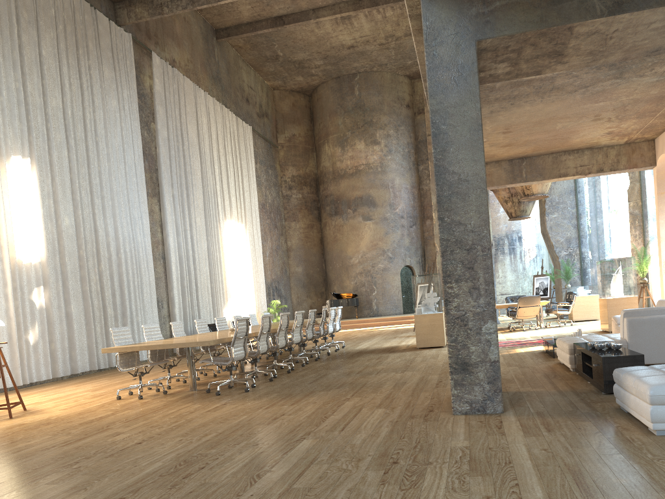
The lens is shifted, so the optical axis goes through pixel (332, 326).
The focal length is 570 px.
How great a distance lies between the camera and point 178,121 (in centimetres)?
1739

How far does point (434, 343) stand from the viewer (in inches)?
468

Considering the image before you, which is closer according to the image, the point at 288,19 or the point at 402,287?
the point at 288,19

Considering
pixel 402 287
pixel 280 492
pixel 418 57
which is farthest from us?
pixel 402 287

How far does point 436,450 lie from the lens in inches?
159

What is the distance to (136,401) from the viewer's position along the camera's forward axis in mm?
7756

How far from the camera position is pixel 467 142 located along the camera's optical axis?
501 centimetres

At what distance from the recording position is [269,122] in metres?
26.5

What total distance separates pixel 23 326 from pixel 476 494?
33.3 feet

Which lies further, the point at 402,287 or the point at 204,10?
the point at 402,287

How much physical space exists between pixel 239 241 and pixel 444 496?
62.8 feet

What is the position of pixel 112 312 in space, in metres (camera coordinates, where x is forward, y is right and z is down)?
(13.56, -5.22, -0.33)

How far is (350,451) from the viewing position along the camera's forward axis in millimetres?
4203

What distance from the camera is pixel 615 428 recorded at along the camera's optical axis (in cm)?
422

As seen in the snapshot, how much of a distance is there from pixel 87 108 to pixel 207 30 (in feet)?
30.2

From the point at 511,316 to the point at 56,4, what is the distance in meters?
12.7

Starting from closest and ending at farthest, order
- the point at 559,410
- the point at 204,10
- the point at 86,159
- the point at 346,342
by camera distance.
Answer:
1. the point at 559,410
2. the point at 86,159
3. the point at 346,342
4. the point at 204,10

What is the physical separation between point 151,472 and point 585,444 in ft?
9.98

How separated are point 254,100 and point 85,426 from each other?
21.5m

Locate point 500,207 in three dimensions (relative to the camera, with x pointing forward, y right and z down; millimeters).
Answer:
(25090, 7380, -5234)

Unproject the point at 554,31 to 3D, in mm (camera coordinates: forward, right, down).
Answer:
(4896, 1908, -2531)

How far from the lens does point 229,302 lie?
20141 millimetres

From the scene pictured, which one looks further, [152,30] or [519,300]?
[152,30]
